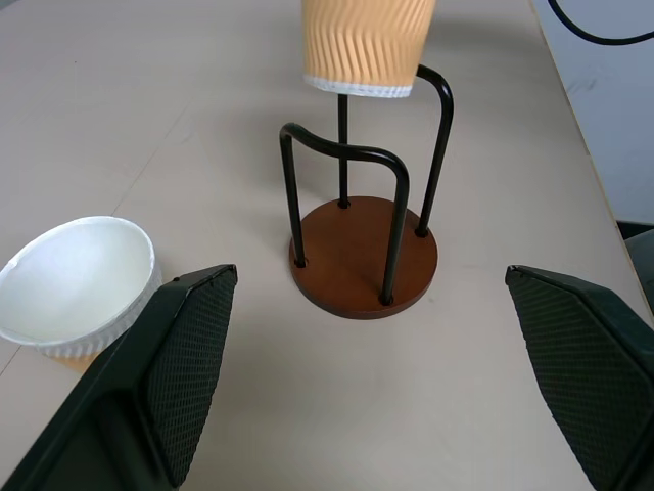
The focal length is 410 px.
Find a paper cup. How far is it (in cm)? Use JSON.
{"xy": [364, 45], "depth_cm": 16.8}
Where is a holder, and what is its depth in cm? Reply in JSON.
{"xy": [337, 256], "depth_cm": 27.6}
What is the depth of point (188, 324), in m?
0.073
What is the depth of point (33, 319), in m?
0.190
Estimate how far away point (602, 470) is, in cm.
6.9
